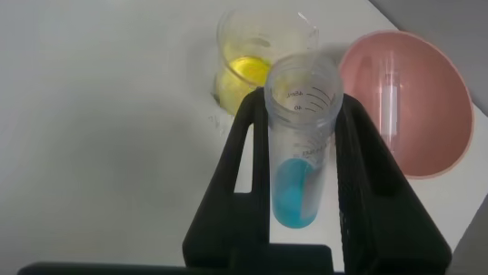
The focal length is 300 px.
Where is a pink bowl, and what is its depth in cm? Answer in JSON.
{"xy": [434, 103], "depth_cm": 32.4}
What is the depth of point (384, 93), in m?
0.316
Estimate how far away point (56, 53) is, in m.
0.295
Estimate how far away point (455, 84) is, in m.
0.308
